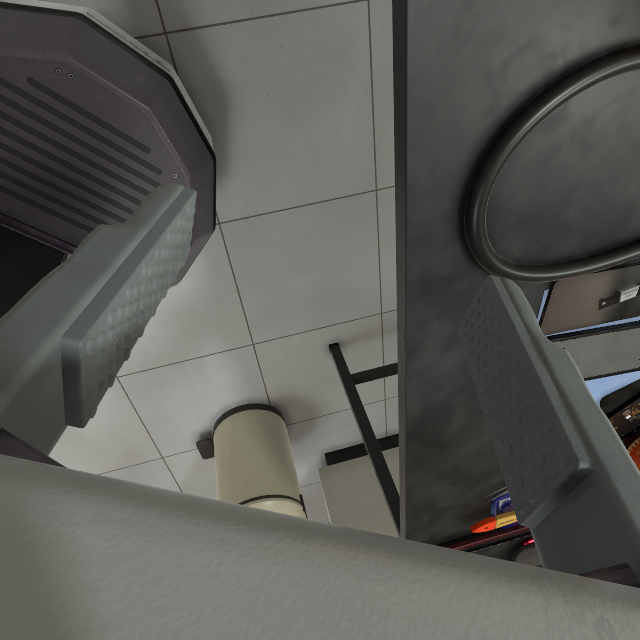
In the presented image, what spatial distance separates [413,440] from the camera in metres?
0.536

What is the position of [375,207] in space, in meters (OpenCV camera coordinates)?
(0.142, -0.287, 1.189)

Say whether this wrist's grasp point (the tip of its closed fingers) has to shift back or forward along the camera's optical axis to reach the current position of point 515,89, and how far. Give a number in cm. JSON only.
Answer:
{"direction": "forward", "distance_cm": 16.9}

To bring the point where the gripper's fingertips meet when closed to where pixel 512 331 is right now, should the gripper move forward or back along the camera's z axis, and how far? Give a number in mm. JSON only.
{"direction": "back", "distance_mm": 25}

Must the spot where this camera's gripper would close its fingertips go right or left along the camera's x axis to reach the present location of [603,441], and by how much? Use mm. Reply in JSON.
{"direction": "right", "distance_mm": 50}

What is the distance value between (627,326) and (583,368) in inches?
2.44

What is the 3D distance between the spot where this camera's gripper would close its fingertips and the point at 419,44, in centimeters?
21.1

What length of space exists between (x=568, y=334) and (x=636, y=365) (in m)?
0.128

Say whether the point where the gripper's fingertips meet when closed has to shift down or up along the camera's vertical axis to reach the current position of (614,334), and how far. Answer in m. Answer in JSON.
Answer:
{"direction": "down", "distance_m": 0.034}

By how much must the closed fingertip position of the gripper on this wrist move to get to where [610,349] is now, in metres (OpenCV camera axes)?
(0.308, 0.050, 0.358)

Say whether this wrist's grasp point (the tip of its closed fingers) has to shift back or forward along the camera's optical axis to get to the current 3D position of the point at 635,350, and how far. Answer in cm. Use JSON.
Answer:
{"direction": "forward", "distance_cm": 37.0}

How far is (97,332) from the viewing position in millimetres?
81

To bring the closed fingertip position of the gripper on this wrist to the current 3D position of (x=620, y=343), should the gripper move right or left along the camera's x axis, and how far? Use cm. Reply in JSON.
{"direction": "right", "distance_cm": 31.8}

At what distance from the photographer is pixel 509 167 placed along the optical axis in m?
0.349

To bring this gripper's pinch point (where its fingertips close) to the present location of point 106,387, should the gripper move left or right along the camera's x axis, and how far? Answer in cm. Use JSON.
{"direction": "left", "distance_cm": 4.9}

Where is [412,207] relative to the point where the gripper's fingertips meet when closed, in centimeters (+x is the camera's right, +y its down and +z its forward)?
(6.4, -6.6, 20.6)

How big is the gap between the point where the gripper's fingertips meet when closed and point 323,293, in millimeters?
1172

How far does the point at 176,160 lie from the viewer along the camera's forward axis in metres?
0.771

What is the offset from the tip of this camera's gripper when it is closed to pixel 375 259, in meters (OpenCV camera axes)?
(0.148, -0.149, 1.141)

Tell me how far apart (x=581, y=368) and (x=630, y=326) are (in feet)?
0.212
